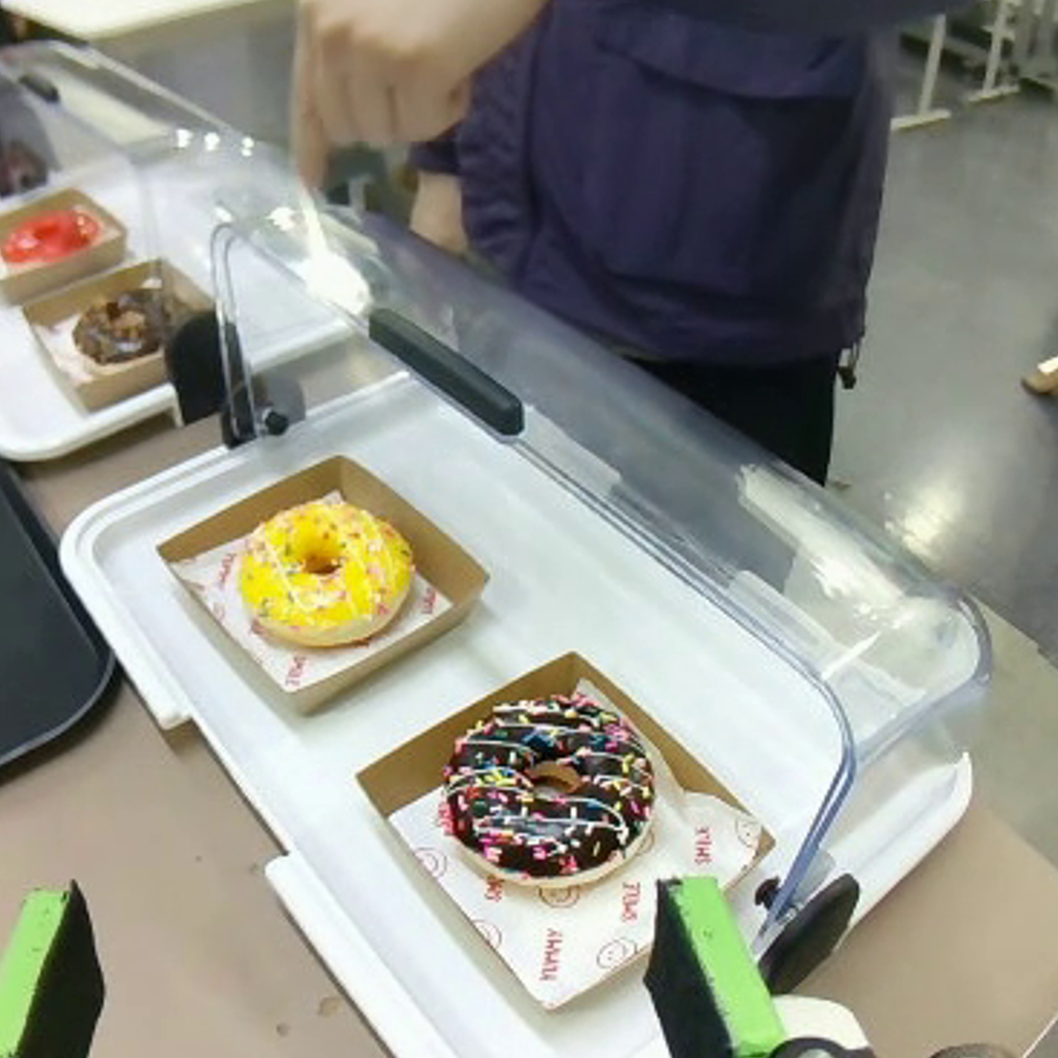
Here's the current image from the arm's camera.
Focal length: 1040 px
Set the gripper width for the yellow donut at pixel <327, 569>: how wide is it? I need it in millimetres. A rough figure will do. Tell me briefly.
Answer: Just about 91mm.
